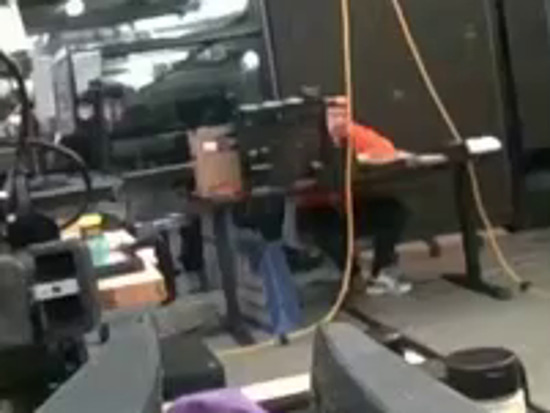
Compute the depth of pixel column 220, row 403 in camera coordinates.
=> Estimated at 29.1 inches.
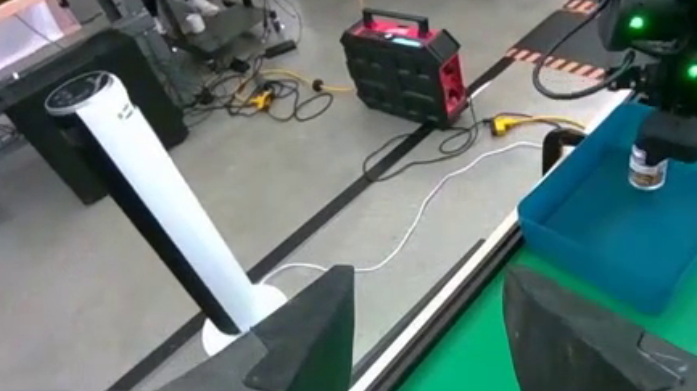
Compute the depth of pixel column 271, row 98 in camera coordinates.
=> Estimated at 110.6 inches.
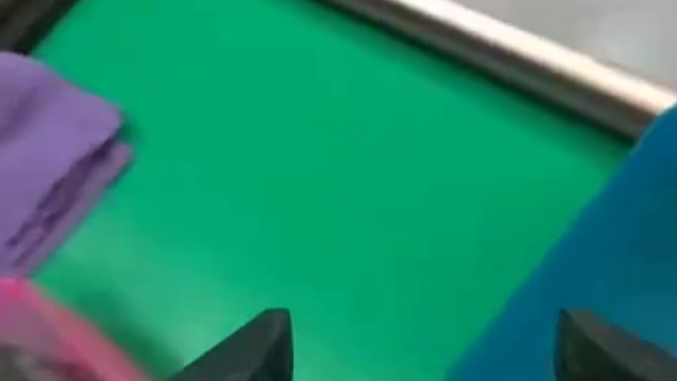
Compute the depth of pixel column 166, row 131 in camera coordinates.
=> Estimated at 19.9 inches.
